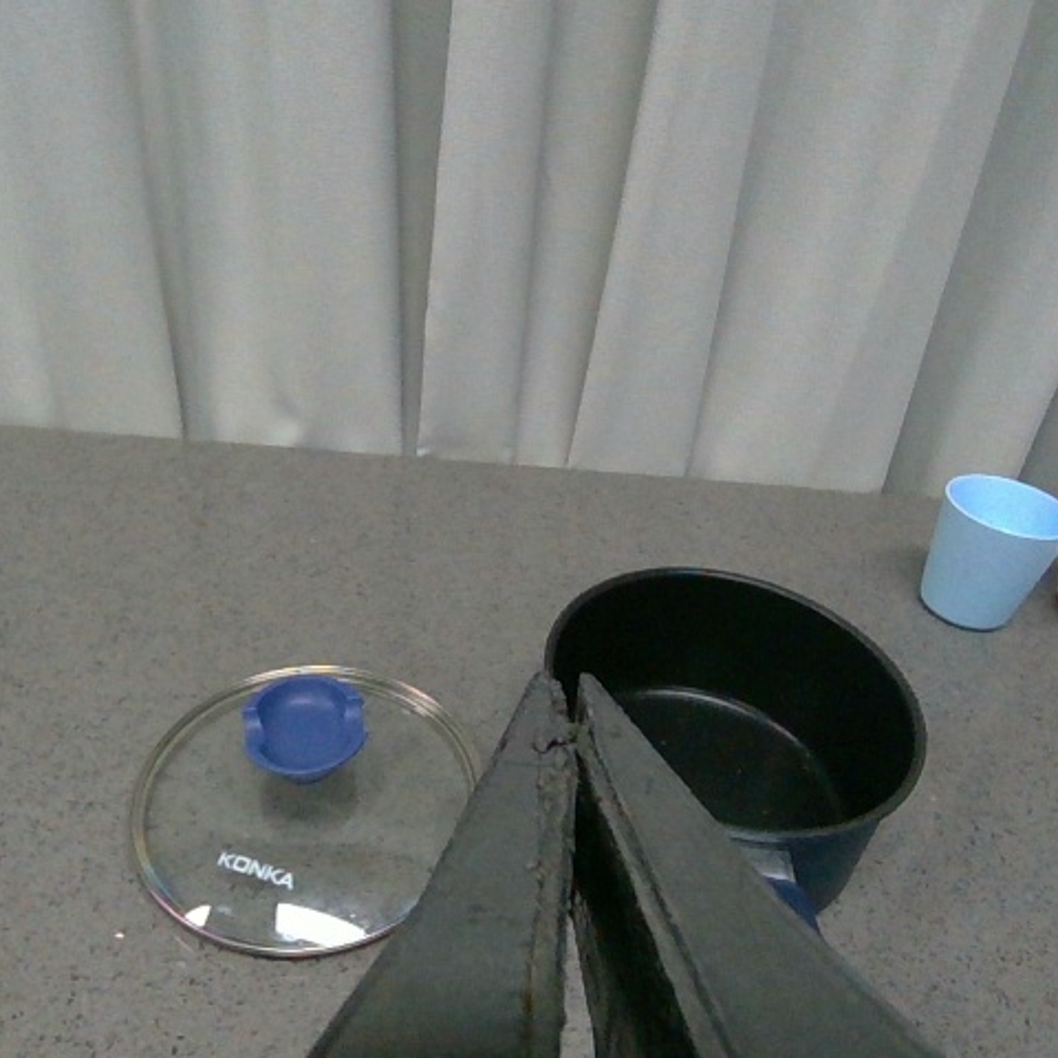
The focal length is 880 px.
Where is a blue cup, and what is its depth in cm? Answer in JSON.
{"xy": [979, 589], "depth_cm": 56.1}
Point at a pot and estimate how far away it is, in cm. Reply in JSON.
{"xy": [787, 721], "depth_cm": 47.6}
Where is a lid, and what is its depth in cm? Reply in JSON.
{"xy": [267, 860], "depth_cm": 39.7}
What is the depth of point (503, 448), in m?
0.723
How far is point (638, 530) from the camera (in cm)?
66.0
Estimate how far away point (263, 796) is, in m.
0.426
